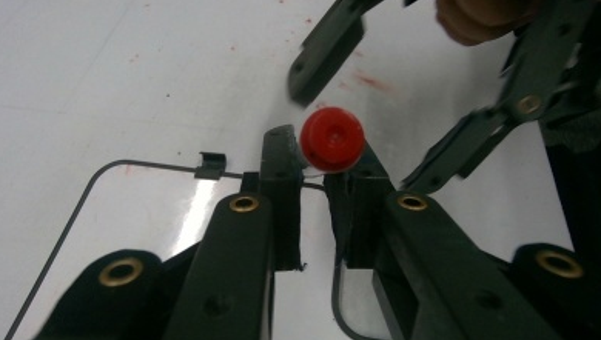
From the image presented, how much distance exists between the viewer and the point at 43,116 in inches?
9.52

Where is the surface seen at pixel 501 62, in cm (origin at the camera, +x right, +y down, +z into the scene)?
(16.1, -8.6, 27.1)

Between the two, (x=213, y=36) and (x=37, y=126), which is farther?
(x=213, y=36)

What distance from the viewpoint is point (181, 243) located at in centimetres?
18.7

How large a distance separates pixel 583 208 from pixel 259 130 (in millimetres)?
207

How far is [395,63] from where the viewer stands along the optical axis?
26.9 cm

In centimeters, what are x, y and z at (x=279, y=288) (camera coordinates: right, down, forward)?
(-1.1, 6.2, 17.4)

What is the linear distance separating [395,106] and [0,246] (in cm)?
26.6

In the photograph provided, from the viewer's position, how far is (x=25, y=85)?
0.26 metres

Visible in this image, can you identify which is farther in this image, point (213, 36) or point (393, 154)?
point (213, 36)

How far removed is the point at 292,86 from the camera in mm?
126

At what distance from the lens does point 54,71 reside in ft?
0.87

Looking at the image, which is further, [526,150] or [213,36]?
[213,36]

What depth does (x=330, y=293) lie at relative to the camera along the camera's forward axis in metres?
0.17

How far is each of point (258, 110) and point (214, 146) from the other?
43 mm

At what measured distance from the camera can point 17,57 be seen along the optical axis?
0.28m

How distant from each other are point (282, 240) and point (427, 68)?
235 millimetres

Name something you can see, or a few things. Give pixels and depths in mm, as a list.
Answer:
- red cap (333, 139): 75 mm
